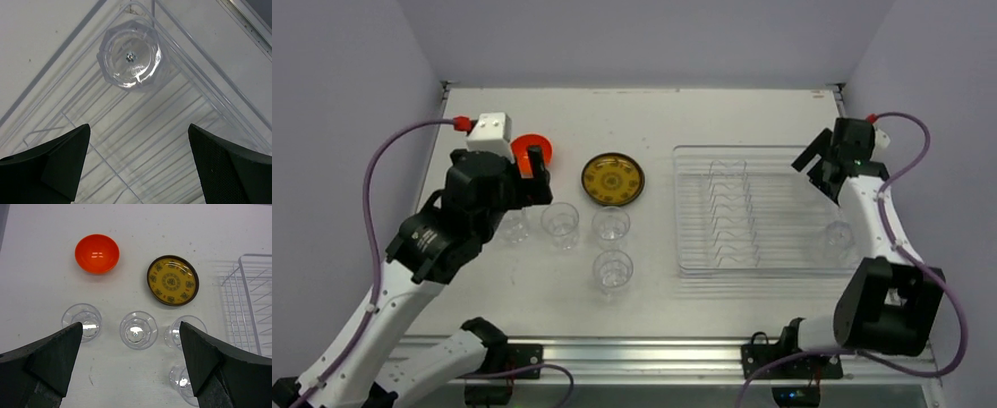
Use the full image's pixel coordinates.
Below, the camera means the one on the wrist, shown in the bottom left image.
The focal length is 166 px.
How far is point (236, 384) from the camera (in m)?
0.06
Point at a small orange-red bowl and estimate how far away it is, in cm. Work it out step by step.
Pixel: (97, 253)
Endpoints: (75, 254), (119, 254)
Apparent size = 119 - 75 = 44 px
Physical size ≈ 11.2 cm
Distance = focal length * physical size / apparent size = 166 * 11.2 / 44 = 42.3 cm
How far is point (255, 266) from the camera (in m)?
0.53
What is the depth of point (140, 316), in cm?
44.6
